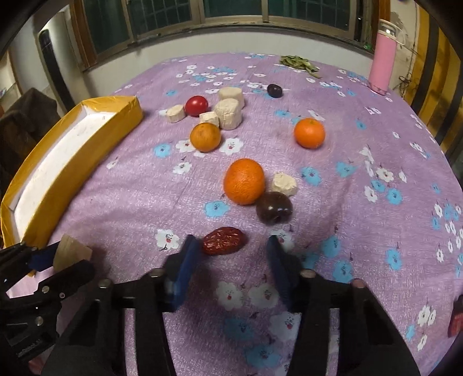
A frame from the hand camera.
Give me the direct distance from the wrinkled red date at (224, 244) to the red tomato at (197, 106).
A: 11.2 cm B: 18.2 cm C: 4.2 cm D: 6.9 cm
B
quick check: the small pale chunk or the wrinkled red date closer to cam?
A: the small pale chunk B: the wrinkled red date
B
The dark plum and the red tomato: which of them is farther from the lens?
A: the red tomato B: the dark plum
A
Could a parallel gripper set to 4 cm close around the wrinkled red date?
A: Yes B: No
A
What does the wrinkled red date measure lengthwise?
A: 3.2 cm B: 7.4 cm C: 4.8 cm
A
